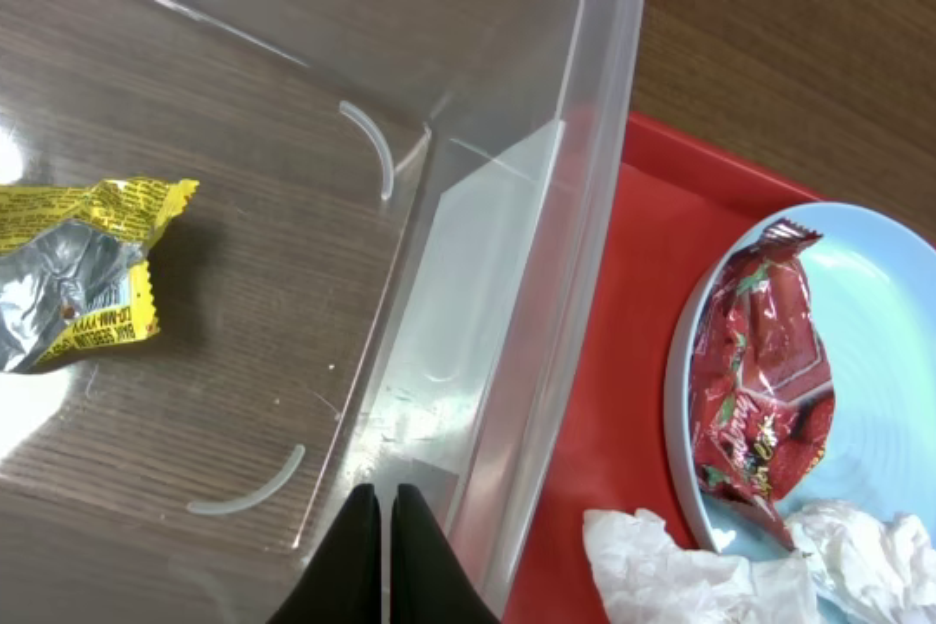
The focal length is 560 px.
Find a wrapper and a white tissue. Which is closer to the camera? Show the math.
Wrapper: pixel (761, 380), depth: about 21.8 cm
White tissue: pixel (664, 583), depth: about 17.8 cm
Compare the depths: 17.8 < 21.8
Answer: white tissue
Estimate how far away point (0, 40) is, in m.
0.173
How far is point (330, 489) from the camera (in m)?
0.181
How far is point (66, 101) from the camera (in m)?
0.176
